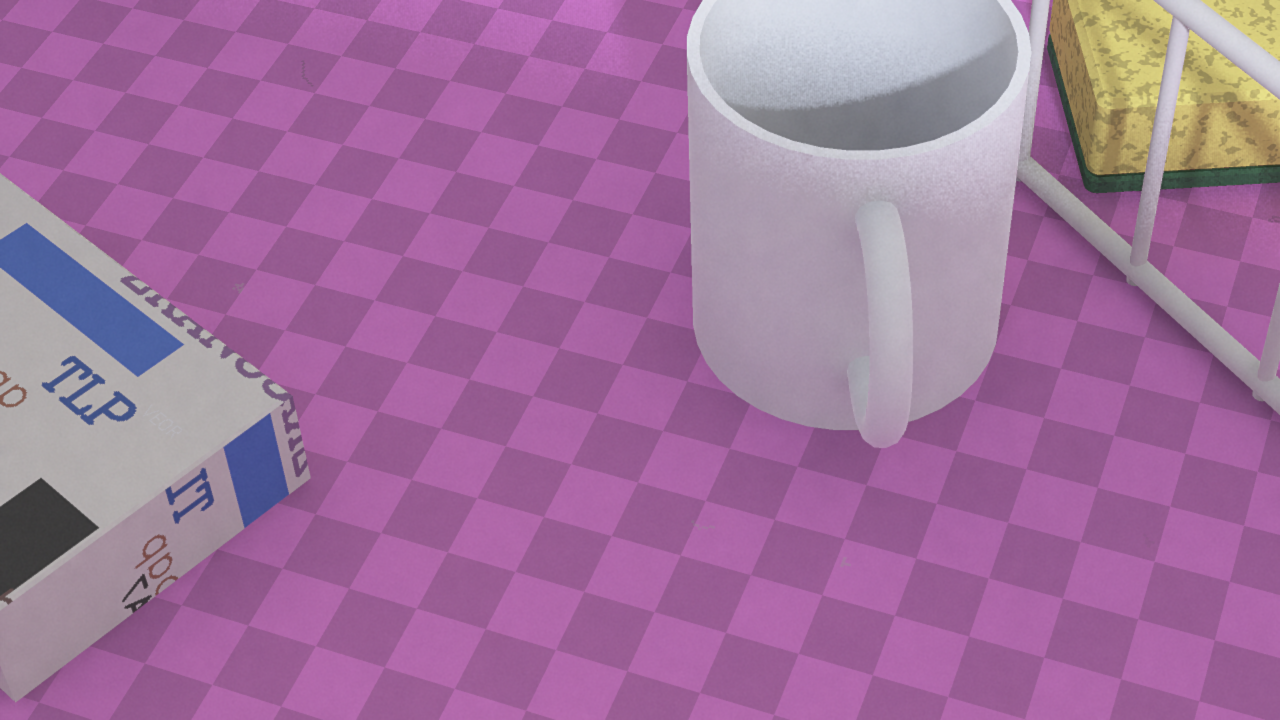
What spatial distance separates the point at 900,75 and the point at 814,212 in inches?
3.15

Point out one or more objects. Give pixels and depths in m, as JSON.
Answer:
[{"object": "mug", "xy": [852, 208], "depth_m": 0.512}]

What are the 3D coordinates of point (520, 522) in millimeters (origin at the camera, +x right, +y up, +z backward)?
(-29, -40, -552)

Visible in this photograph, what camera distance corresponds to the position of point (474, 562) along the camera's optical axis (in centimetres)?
54.4

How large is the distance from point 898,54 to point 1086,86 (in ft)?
0.223

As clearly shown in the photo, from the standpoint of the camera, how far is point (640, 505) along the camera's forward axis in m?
0.554

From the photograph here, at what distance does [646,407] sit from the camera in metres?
0.576

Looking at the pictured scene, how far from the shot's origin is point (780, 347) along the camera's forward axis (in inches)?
21.76

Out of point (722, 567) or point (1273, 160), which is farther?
point (1273, 160)

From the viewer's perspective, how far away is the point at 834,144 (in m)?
0.601

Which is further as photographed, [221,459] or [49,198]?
[49,198]

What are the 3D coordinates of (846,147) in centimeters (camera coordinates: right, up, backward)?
(5.5, 5.7, -60.1)

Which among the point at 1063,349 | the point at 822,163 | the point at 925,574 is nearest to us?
the point at 822,163

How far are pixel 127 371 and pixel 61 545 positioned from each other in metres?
0.054

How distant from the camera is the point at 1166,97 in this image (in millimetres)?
551

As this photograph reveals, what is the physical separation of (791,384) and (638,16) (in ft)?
0.554

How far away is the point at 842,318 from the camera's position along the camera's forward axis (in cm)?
53.9

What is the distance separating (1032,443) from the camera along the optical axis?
0.564 m
